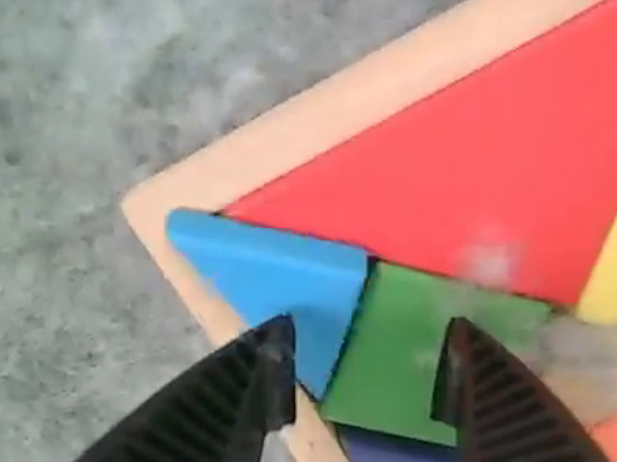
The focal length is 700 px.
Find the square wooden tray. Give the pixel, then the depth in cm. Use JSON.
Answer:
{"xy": [464, 41], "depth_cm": 11.5}

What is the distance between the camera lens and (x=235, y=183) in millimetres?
126

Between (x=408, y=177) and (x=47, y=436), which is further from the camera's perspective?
(x=47, y=436)

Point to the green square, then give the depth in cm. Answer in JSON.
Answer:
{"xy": [389, 359], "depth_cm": 13.6}

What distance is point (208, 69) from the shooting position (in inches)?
4.95

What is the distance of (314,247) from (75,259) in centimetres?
4.7

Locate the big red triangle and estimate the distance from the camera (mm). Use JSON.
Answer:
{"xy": [511, 174], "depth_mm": 123}

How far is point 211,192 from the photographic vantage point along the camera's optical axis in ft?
0.415

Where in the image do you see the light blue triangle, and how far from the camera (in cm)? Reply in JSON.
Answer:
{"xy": [269, 283], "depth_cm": 12.8}

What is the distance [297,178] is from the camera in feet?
0.408

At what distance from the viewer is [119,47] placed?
0.409 feet

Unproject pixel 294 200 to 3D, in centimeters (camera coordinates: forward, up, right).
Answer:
(12.6, 0.5, -0.2)

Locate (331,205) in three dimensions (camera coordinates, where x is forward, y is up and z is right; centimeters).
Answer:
(12.7, 0.5, 0.4)

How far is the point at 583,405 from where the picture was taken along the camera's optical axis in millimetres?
140

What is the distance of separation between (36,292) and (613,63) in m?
0.114

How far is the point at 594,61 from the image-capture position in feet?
0.380

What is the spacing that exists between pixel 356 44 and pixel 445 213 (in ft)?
0.112

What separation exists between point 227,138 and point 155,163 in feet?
0.055

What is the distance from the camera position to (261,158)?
12.4cm

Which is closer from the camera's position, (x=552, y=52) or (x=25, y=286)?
(x=552, y=52)
